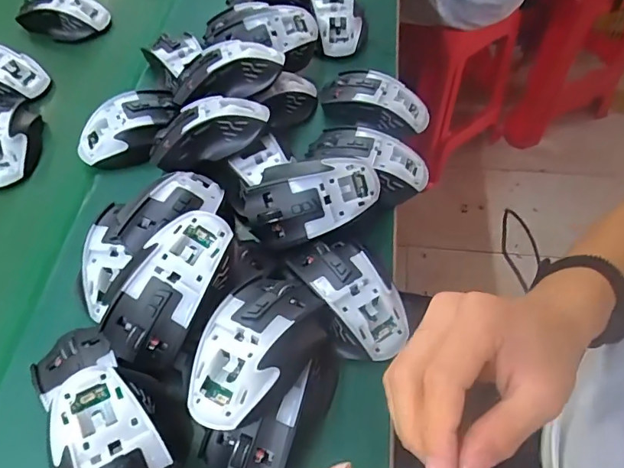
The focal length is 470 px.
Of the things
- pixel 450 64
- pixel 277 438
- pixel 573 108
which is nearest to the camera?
pixel 277 438

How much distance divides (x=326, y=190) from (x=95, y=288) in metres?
0.202

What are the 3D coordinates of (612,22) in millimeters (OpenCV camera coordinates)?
(788, -555, 1229)

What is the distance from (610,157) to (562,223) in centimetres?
36.2

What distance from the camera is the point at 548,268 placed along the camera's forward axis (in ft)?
1.165

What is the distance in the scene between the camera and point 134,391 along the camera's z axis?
309 mm

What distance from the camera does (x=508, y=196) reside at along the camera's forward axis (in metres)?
1.426

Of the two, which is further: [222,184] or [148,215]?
[222,184]

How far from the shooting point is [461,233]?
1339 mm

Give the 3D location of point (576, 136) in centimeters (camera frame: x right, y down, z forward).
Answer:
(87.4, -32.2, 154.8)

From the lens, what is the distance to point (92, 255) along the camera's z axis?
391mm

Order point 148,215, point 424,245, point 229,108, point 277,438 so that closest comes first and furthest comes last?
point 277,438 < point 148,215 < point 229,108 < point 424,245

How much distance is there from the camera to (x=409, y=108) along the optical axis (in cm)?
49.7

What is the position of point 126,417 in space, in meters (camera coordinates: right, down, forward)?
(-0.115, 0.114, 0.297)

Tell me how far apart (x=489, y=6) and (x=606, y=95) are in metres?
0.716

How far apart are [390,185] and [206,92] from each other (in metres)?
0.197

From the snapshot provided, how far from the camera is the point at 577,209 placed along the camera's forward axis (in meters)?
1.429

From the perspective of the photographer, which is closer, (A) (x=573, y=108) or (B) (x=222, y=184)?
(B) (x=222, y=184)

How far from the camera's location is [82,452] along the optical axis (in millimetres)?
283

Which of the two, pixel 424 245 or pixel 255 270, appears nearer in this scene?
pixel 255 270

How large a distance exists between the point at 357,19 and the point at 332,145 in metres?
0.222

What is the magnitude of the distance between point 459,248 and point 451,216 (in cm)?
11.2

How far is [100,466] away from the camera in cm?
28.1
